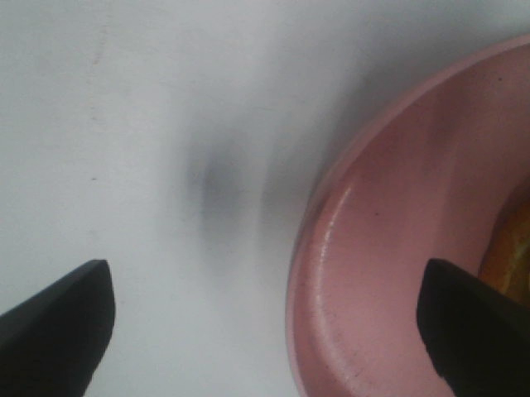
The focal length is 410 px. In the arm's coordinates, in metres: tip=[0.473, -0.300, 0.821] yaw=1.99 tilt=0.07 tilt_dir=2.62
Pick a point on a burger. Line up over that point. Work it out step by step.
Burger: at (509, 255)
Going straight down, the gripper lands at: (253, 205)
Offset right in the image ≈ 0.110 m
Offset up in the image ≈ -0.017 m
Image right, in the arm's axes = (cos(yaw), sin(yaw)) = (cos(1.99), sin(1.99)) = (-0.407, 0.913)
Image up, in the arm's axes = (-sin(yaw), cos(yaw)) = (-0.913, -0.407)
Move = offset right × image right + offset up × image up = 0.110 × (-0.407, 0.913) + (-0.017) × (-0.913, -0.407) = (-0.029, 0.107) m
Goal = tip + move = (0.473, -0.300) + (-0.029, 0.107) = (0.444, -0.193) m
Length of the move = √((-0.029)² + 0.107²) = 0.111 m
Already lined up (within 0.02 m)? 0.111 ≥ 0.02, so no
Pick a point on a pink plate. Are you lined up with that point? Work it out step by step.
Pink plate: at (388, 249)
Going straight down, the gripper lands at: (253, 205)
Offset right in the image ≈ 0.060 m
Offset up in the image ≈ -0.017 m
Image right, in the arm's axes = (cos(yaw), sin(yaw)) = (cos(1.99), sin(1.99)) = (-0.407, 0.913)
Image up, in the arm's axes = (-sin(yaw), cos(yaw)) = (-0.913, -0.407)
Move = offset right × image right + offset up × image up = 0.060 × (-0.407, 0.913) + (-0.017) × (-0.913, -0.407) = (-0.009, 0.062) m
Goal = tip + move = (0.473, -0.300) + (-0.009, 0.062) = (0.464, -0.238) m
Length of the move = √((-0.009)² + 0.062²) = 0.063 m
Lined up (within 0.02 m)? 0.063 ≥ 0.02, so no
